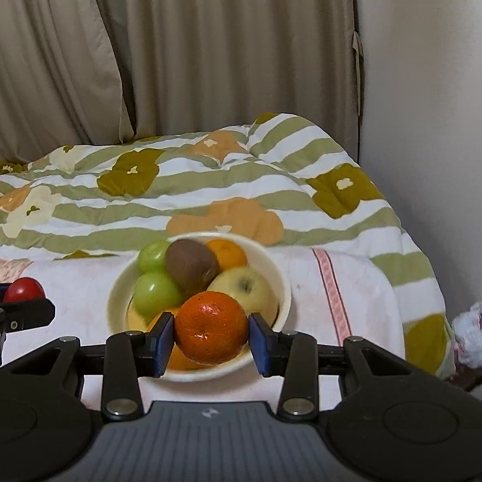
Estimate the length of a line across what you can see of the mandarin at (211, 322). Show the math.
Actual size ≈ 3.3 cm
Edge pixels: (209, 364), (213, 291)
Size in pixels = √((213 - 209)² + (364 - 291)²) = 73 px
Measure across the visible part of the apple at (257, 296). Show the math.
Actual size ≈ 6.2 cm
Edge pixels: (221, 273), (277, 309)
Size in pixels = √((277 - 221)² + (309 - 273)²) = 67 px
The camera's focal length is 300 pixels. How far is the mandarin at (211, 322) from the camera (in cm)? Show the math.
Distance = focal length · actual size / size in pixels = 300 · 3.3 / 73 = 13.6 cm
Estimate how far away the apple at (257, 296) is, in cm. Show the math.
Distance = focal length · actual size / size in pixels = 300 · 6.2 / 67 = 27.8 cm
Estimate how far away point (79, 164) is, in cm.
119.1
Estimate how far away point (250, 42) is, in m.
1.04
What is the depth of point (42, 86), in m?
1.11
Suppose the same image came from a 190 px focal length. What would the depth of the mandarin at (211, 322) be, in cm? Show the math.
Distance = focal length · actual size / size in pixels = 190 · 3.3 / 73 = 8.6 cm
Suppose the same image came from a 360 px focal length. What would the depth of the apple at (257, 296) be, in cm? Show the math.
Distance = focal length · actual size / size in pixels = 360 · 6.2 / 67 = 33.3 cm
